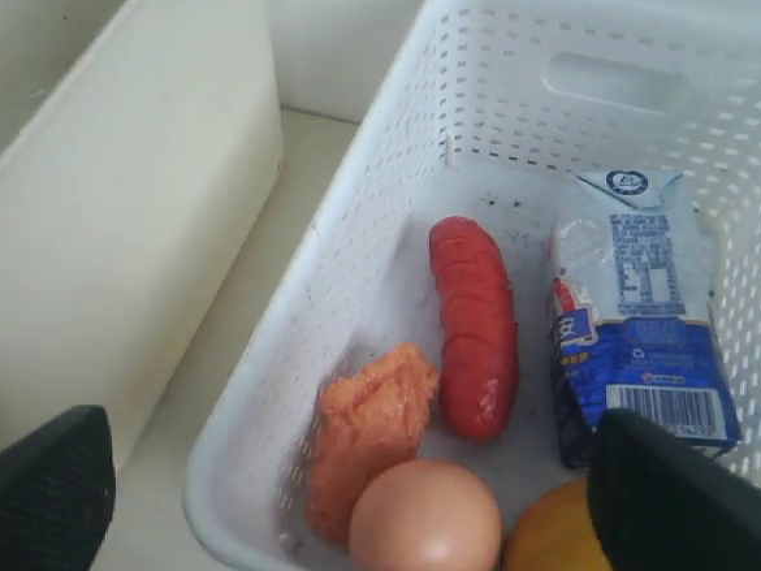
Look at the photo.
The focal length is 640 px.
Is the sausage at 480,368 at a distance of less than 0.06m from the tips of the gripper fingers? Return a boolean.
Answer:
False
